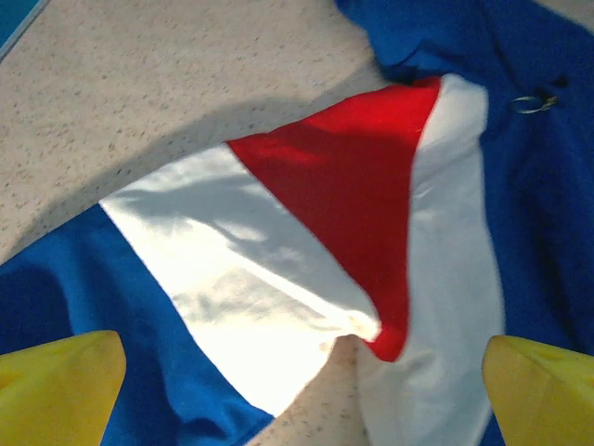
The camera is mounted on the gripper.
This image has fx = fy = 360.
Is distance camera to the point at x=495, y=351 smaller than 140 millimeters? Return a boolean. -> True
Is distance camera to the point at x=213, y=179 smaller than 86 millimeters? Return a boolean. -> False
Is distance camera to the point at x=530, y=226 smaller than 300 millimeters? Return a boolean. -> True
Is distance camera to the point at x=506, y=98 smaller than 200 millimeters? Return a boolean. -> False
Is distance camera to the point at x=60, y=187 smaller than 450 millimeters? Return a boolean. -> True
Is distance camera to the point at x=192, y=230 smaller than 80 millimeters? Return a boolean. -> False
